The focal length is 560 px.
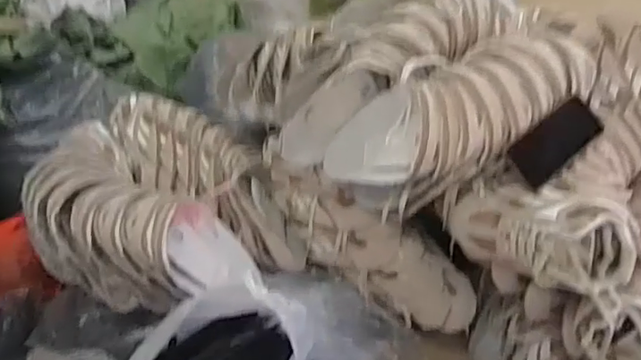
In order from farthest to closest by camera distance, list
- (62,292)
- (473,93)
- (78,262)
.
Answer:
(62,292) > (78,262) > (473,93)

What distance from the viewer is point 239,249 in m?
1.060

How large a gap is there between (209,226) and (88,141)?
0.292 meters

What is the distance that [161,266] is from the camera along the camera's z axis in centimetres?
85.9

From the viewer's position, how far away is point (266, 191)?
1.093 m

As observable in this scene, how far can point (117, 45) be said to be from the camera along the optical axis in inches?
62.80

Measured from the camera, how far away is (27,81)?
1300mm

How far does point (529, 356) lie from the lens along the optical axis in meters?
0.937

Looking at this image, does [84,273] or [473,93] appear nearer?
[473,93]

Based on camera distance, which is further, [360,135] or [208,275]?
[208,275]

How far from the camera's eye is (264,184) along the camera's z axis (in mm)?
1083

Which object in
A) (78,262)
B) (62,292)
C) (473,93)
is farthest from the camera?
(62,292)

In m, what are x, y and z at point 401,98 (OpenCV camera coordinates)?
(0.132, -0.132, 0.910)

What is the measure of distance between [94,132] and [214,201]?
11.17 inches

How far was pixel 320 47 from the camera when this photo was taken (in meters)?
0.921

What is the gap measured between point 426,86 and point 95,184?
0.576 m

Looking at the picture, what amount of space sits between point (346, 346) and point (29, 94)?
95.3 centimetres

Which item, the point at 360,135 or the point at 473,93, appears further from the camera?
the point at 360,135

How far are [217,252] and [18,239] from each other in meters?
0.394

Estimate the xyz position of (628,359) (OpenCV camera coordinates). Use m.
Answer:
(0.415, 0.242, 0.755)

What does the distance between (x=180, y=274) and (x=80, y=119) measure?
737mm

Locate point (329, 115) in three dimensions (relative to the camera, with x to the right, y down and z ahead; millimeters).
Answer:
(16, -109, 939)

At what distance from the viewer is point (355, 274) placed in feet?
3.176
